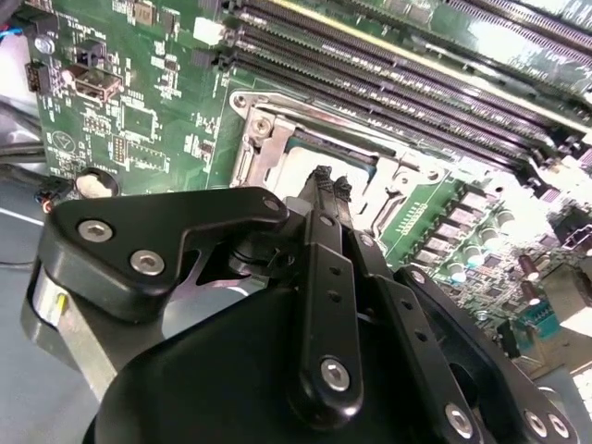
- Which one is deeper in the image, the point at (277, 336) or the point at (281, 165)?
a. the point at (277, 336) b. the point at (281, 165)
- b.
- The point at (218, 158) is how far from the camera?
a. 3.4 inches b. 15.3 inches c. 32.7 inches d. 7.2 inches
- d.
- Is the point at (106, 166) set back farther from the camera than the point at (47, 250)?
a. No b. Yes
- b.
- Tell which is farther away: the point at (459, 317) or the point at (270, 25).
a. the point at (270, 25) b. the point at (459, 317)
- a.
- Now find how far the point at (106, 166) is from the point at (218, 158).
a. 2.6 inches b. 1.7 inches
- a.
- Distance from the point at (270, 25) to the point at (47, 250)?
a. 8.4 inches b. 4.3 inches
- b.
